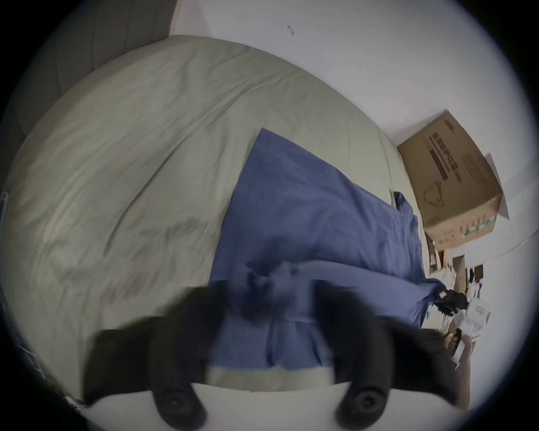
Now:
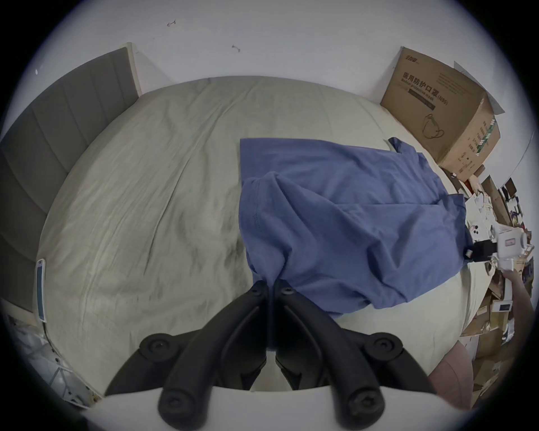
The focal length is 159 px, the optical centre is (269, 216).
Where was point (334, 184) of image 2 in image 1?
[334, 229]
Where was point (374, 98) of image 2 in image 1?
[394, 140]
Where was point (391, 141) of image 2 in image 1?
[396, 194]
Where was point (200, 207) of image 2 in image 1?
[182, 205]
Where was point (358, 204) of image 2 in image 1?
[347, 257]
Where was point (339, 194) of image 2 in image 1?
[333, 238]
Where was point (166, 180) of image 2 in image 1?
[153, 150]
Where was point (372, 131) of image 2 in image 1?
[383, 175]
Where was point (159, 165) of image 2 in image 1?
[152, 126]
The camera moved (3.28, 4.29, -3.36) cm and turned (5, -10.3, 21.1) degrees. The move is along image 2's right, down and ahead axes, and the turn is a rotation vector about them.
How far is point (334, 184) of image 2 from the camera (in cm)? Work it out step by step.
Match in image 1: (334, 229)
Lens distortion: small
Without the rotation = (334, 229) rotated by (-5, 10.3, -21.1) degrees = (373, 212)
Parallax in x = 373 - 334 = 39 px
Pixels from centre = 373 - 269 = 104 px
Depth = (focal length * move right - pixels from centre * move ahead) / parallax = (159 * 3.28 - 104 * (-3.36)) / 39 = (521.52 - (-349.44)) / 39 = 870.96 / 39 = 22.3 cm
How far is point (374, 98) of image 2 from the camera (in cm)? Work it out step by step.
Match in image 1: (394, 140)
Lens distortion: too large to triangulate
Estimated depth ~ 69.9 cm
